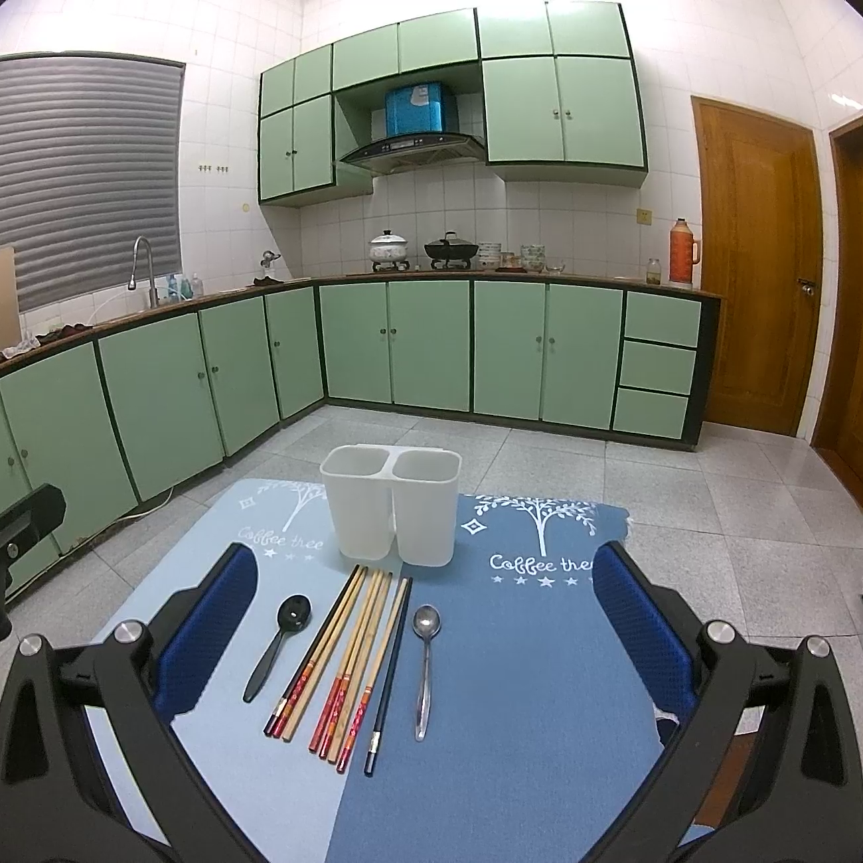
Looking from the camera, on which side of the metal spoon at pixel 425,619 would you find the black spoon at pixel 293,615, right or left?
Left.
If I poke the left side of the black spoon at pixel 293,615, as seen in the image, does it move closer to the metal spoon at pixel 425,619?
Yes.
